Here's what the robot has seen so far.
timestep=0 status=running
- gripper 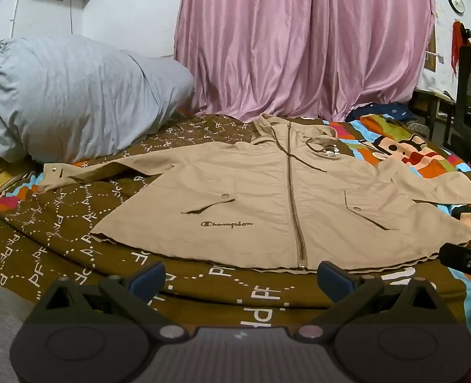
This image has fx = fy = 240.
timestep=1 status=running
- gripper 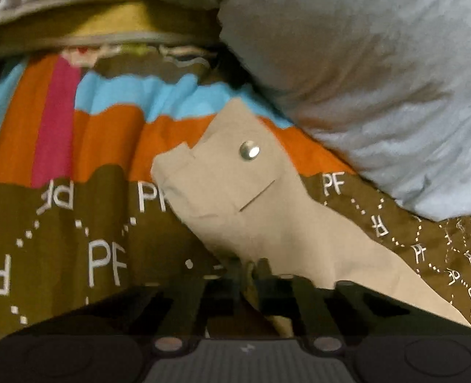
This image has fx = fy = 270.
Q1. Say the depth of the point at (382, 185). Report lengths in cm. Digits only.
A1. 29.8

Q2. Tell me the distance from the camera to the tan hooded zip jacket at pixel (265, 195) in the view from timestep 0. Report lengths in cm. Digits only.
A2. 45.3

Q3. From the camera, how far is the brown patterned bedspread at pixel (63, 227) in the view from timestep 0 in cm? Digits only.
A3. 33.6

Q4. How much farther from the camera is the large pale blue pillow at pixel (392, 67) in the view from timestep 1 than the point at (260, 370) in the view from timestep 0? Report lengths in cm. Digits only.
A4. 14.2

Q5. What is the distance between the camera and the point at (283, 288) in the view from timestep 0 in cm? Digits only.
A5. 22.9

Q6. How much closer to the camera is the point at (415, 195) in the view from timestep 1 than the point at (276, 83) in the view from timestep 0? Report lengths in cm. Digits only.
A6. 83.7

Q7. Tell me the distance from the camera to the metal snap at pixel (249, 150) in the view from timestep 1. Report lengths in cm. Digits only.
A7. 20.2

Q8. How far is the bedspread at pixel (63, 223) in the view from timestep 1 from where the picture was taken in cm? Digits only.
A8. 14.4

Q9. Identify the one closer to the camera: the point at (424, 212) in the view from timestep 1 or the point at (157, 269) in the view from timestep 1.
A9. point at (157, 269) in the view from timestep 1

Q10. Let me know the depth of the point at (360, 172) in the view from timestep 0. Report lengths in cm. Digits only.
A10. 58.0

